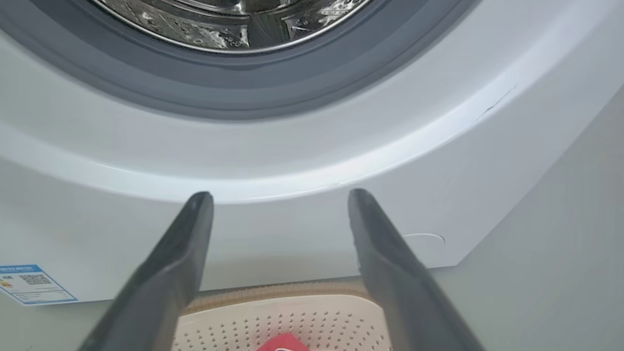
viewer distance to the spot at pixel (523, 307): 52.3 centimeters
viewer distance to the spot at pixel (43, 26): 19.3 centimeters
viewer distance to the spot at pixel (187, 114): 25.6 centimeters
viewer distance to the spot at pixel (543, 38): 25.1 centimeters
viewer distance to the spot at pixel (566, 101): 28.4 centimeters
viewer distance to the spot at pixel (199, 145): 28.5 centimeters
